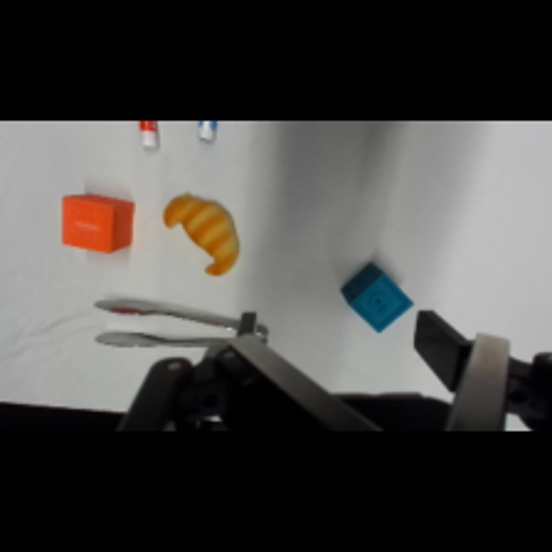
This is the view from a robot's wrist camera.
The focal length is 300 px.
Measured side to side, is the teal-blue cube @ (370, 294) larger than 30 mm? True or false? True
